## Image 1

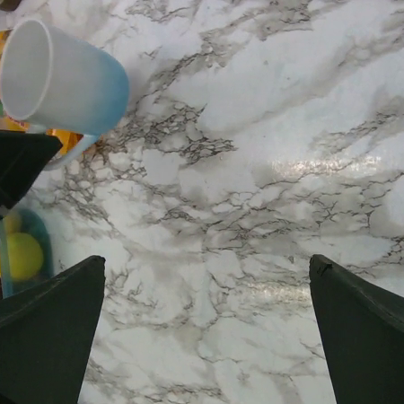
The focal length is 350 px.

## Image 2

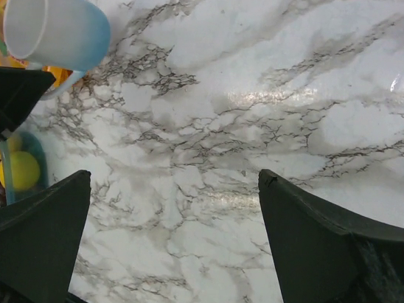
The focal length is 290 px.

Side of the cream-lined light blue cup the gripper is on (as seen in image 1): right
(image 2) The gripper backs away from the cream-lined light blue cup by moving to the right.
